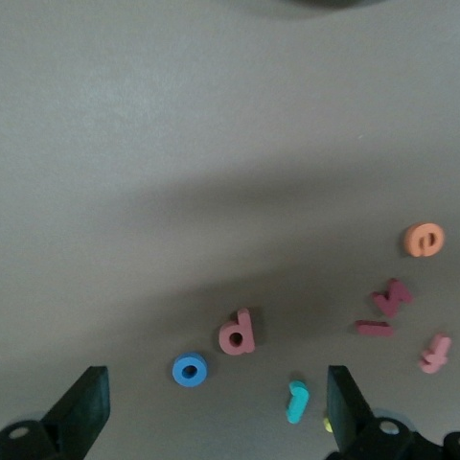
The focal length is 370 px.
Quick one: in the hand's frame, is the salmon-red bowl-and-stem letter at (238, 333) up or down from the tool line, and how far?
Shift 2 cm down.

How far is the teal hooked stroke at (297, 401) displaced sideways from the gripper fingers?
Close to 5 cm right.

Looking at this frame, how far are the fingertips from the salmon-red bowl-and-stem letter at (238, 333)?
12 cm from the fingertips.

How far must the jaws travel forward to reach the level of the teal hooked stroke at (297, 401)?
12 cm from the fingertips.

